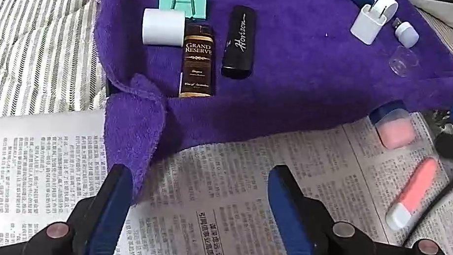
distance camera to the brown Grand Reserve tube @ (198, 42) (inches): 9
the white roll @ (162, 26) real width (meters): 0.03
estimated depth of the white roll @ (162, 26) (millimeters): 219
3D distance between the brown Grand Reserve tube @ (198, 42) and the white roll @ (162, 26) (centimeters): 3
